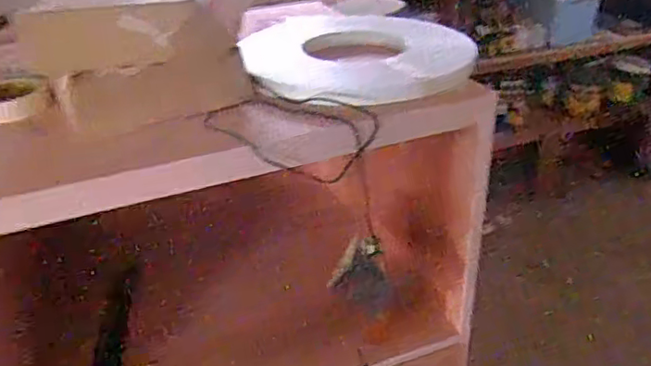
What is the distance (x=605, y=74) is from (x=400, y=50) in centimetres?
187.5

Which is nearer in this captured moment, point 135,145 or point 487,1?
point 135,145

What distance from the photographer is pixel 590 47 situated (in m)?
2.37

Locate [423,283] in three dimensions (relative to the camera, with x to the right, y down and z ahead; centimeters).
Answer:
(14.5, 14.9, 88.4)

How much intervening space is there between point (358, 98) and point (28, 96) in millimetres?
417

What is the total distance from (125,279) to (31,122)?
22.6 cm

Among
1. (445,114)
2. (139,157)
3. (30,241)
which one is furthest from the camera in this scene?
(445,114)

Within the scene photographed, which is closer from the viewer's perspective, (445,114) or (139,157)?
(139,157)

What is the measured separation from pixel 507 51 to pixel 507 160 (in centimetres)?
44.2

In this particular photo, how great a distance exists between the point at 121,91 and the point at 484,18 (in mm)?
1886

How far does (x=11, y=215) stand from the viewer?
0.66 m

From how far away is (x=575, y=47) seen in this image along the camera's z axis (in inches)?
93.47

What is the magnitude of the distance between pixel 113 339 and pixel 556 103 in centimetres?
219.8

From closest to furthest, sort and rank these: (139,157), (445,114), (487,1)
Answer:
(139,157)
(445,114)
(487,1)

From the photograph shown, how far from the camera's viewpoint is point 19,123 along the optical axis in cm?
74.1

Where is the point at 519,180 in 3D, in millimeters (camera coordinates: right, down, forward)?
(788, -12, 2438)

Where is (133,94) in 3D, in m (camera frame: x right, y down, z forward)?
(-0.228, -0.106, 0.714)

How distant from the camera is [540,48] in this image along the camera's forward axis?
2.37m

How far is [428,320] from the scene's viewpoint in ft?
2.94

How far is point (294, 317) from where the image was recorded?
80.9 cm

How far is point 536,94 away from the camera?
8.123 feet

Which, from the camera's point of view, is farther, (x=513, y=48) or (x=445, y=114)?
(x=513, y=48)

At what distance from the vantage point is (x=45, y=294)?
27.35 inches
